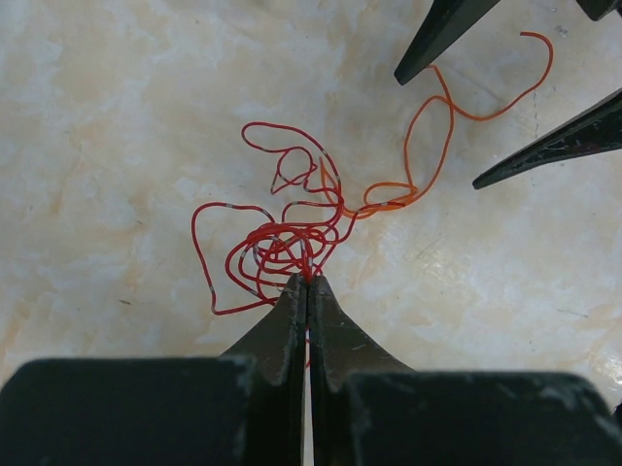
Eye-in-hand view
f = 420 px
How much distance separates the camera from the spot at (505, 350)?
27.6cm

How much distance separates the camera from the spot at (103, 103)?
27.9cm

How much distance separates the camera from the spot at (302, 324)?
10.0cm

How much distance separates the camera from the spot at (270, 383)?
4.2cm

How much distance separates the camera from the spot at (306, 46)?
27.0cm

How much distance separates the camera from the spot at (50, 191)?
28.4cm

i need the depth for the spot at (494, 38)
26.4cm

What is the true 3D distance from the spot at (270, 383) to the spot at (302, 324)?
5.8cm

